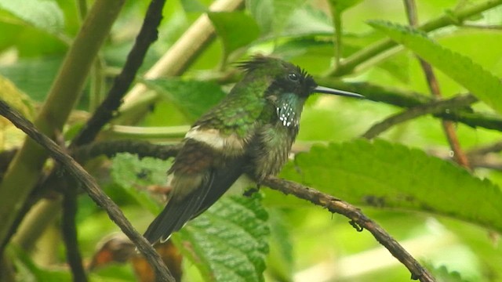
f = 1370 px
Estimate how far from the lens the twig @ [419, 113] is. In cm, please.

38.2 centimetres

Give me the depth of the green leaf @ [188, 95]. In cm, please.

37.6 centimetres

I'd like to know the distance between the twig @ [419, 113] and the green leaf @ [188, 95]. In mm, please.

64 millimetres

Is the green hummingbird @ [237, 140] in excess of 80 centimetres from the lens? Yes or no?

no

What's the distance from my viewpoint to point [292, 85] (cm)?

37.0 centimetres

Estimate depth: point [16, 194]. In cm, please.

36.6 centimetres

